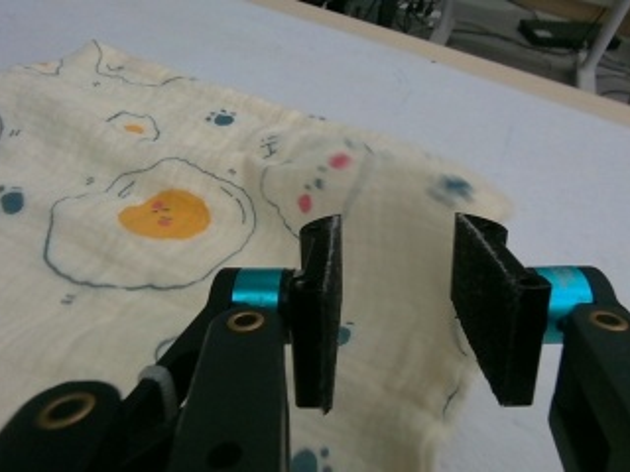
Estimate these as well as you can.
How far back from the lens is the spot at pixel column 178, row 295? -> 17.5 centimetres, roughly.
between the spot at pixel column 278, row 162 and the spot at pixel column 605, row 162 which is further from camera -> That's the spot at pixel column 605, row 162.
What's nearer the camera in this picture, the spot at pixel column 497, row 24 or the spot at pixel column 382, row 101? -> Closer: the spot at pixel column 382, row 101
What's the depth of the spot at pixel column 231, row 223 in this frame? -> Its depth is about 20.0 centimetres.
